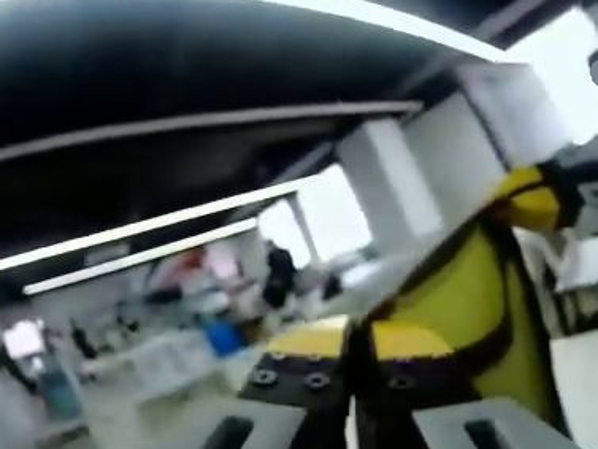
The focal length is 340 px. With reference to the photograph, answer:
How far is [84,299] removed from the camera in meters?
5.602

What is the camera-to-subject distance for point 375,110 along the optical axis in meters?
4.324

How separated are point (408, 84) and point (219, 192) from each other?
3340 mm

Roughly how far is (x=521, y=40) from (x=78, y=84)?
5.199 metres

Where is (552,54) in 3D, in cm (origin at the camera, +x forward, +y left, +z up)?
(314.2, -336.0, 221.3)

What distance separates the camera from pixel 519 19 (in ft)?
9.122

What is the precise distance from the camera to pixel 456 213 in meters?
4.978

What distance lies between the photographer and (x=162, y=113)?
2.816 metres

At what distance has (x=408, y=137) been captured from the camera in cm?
532.7

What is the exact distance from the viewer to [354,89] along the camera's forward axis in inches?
153.49

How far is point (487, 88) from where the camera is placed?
0.771 meters

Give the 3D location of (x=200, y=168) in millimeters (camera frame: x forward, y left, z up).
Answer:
(4305, 1316, 696)

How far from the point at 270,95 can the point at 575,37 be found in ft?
13.440

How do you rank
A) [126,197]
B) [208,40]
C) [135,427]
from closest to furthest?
[135,427] < [208,40] < [126,197]

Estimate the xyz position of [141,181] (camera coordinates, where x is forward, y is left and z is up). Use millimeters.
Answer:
(3914, 1997, 470)

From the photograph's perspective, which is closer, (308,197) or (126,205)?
(126,205)

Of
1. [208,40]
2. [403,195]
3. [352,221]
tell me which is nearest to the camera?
[208,40]

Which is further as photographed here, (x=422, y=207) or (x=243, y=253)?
(x=243, y=253)

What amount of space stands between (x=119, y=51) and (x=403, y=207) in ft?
12.598

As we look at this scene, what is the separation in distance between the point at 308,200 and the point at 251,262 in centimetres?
165.3

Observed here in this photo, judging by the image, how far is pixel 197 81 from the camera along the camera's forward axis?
8.676 feet

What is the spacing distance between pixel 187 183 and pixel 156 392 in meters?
3.097

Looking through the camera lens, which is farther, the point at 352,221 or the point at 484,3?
the point at 352,221
